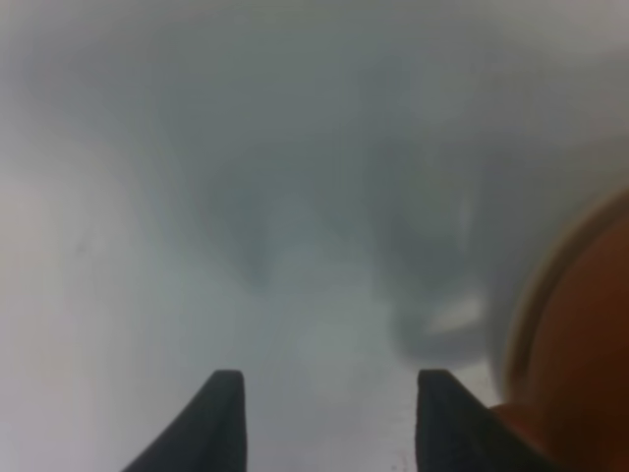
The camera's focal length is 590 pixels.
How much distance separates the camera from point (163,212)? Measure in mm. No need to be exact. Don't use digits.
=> one hundred sixty-two millimetres
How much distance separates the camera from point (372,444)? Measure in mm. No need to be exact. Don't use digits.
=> one hundred seventy-seven millimetres
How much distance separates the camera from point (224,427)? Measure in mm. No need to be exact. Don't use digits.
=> ninety-nine millimetres
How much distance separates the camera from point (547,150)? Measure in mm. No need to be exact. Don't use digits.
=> one hundred fifty-three millimetres
